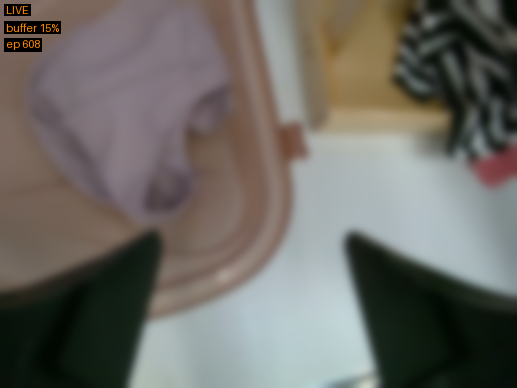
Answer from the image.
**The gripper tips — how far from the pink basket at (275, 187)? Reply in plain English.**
My estimate: 15.5 cm.

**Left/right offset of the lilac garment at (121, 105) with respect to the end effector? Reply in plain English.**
I'd say 13.2 cm to the left.

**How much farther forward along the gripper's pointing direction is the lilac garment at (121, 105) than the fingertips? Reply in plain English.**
Roughly 17.9 cm.

